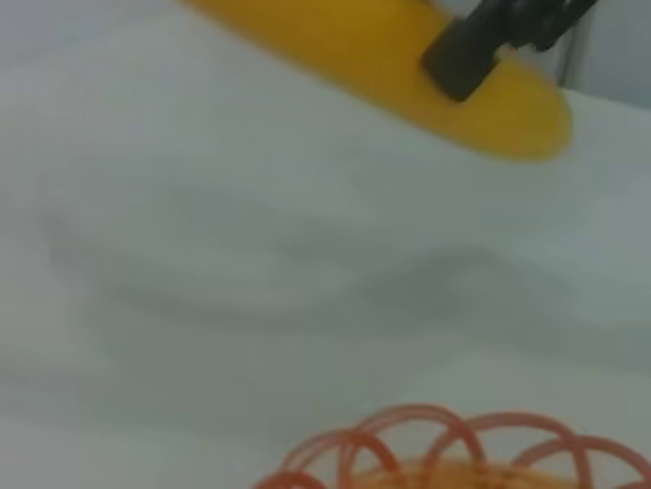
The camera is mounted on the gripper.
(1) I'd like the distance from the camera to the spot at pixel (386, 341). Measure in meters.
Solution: I'd say 0.529 m.
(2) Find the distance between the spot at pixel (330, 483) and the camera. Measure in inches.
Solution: Looks like 14.5 in.
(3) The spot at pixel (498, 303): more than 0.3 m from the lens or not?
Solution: Yes.
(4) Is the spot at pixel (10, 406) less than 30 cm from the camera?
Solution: No.
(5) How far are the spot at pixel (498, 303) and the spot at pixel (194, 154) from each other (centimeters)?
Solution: My estimate is 19.2 cm.
